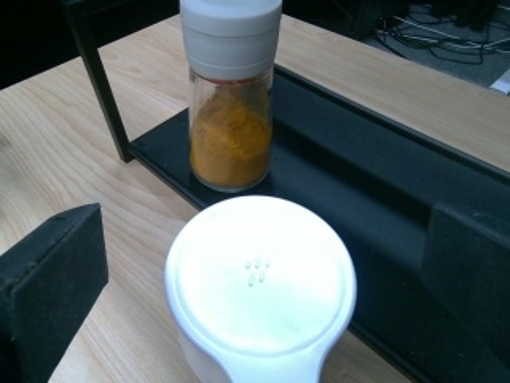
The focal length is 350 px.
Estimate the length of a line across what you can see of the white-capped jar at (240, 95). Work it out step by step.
True span ≈ 5.1 cm
Edges: (190, 95), (270, 95)
Apparent span = 270 - 190 = 80 px
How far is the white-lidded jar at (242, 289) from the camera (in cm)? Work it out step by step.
True span ≈ 5.6 cm
Edges: (166, 289), (354, 289)
Apparent span = 354 - 166 = 188 px
Depth = focal length · true span / apparent span = 350 · 5.6 / 188 = 10.4 cm
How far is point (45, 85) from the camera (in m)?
0.407
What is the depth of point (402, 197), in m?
0.274
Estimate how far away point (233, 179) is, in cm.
26.1
